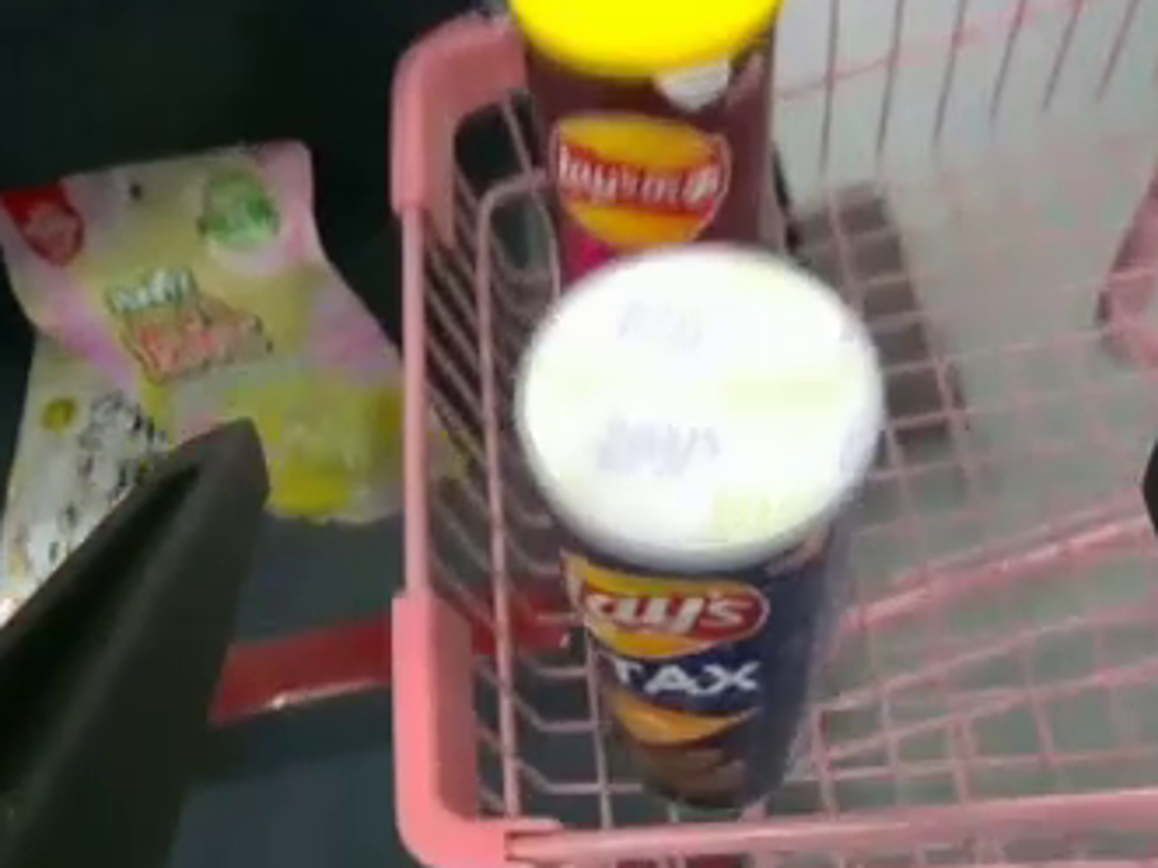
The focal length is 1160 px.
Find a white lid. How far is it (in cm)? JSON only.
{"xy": [697, 390], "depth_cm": 21.8}
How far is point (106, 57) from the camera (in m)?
0.624
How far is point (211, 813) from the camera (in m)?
1.009
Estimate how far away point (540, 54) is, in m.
0.289
